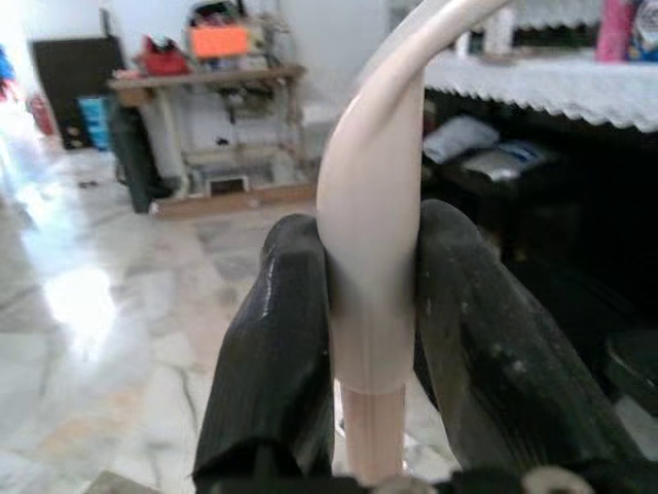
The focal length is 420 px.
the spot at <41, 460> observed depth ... 97.8 centimeters
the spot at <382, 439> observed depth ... 11.5 centimeters
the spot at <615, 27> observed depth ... 93.2 centimeters
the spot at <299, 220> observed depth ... 8.9 centimeters
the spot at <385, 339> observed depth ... 9.2 centimeters
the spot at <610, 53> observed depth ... 96.9 centimeters
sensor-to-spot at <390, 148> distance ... 7.3 centimeters
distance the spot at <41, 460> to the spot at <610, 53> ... 162.9 centimeters
